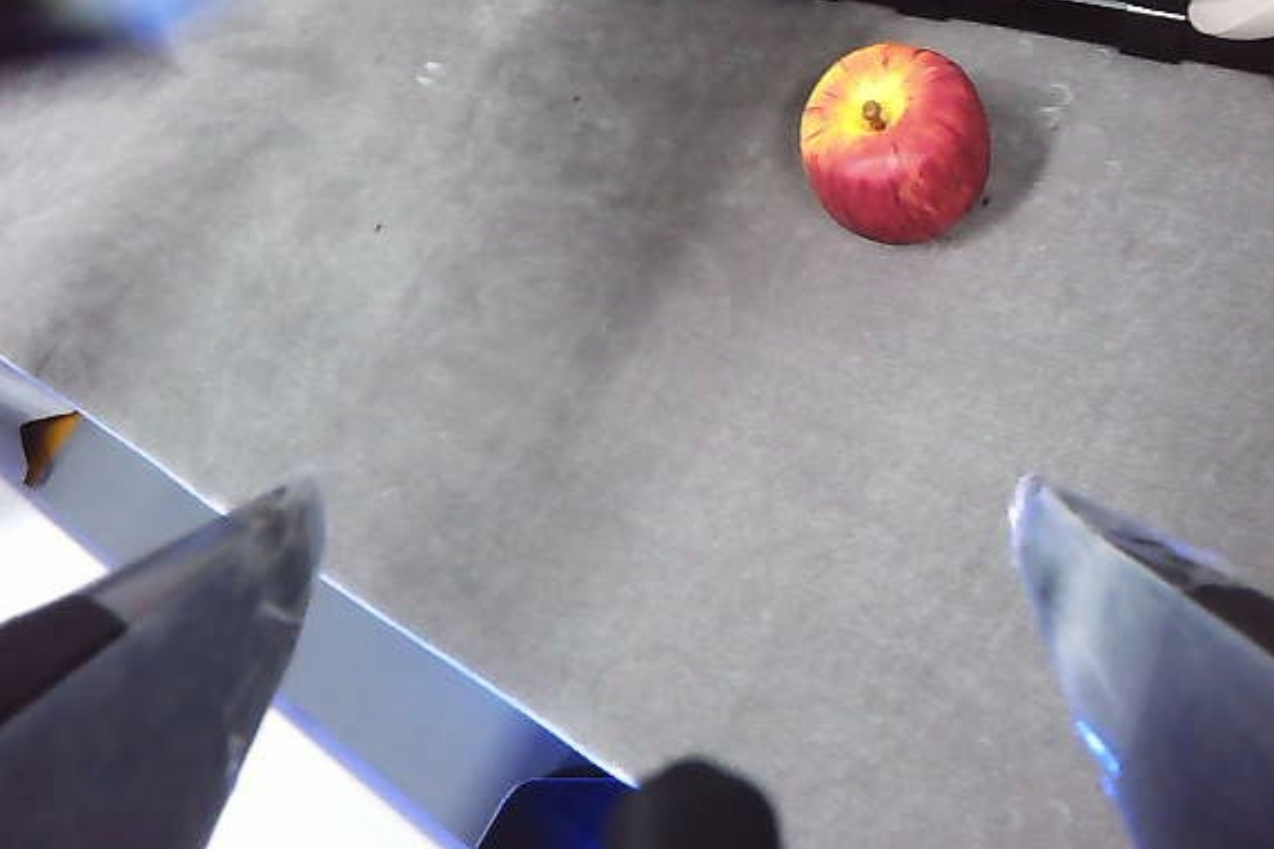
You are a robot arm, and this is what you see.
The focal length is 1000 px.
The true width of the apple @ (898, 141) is 68 millimetres.
